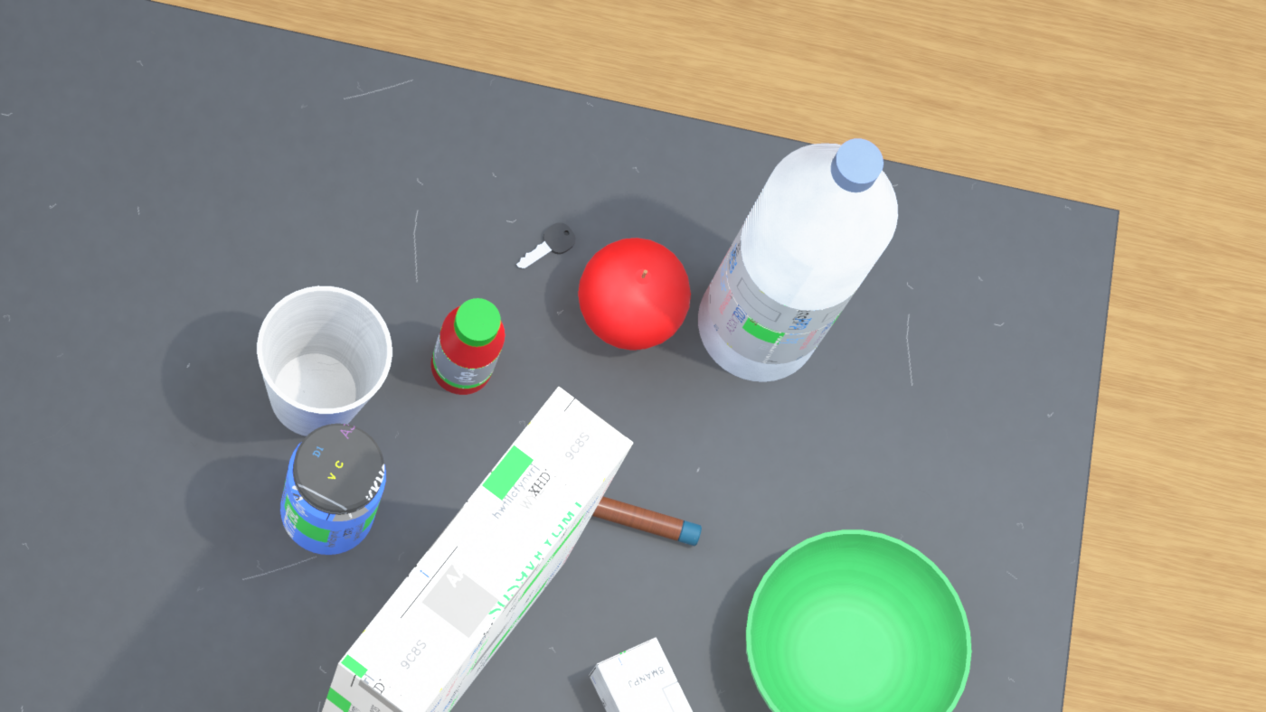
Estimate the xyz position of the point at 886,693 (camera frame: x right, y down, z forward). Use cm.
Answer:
(17.5, 23.3, 212.6)

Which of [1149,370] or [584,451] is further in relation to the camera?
[1149,370]

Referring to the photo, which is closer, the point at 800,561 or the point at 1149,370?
the point at 800,561

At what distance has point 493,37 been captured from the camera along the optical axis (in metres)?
3.068

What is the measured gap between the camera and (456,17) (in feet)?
10.066

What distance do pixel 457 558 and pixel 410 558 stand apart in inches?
11.75

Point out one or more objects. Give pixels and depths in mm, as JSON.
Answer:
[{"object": "jar", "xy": [333, 489], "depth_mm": 1996}, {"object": "bowl", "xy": [857, 629], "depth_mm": 2138}]

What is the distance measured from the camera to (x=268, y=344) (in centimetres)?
206.1

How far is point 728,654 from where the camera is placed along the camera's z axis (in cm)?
212.1

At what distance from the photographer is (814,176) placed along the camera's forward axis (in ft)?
6.371

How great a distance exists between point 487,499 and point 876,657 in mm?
418

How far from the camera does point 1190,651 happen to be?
298.4cm

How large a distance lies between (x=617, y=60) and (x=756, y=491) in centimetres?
100.5

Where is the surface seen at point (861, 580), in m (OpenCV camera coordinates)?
(0.159, 0.156, 2.142)

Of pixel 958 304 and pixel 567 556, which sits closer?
pixel 567 556

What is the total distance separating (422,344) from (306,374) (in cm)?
8.5

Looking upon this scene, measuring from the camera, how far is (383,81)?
2.213 metres

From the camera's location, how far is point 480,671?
2.089 metres
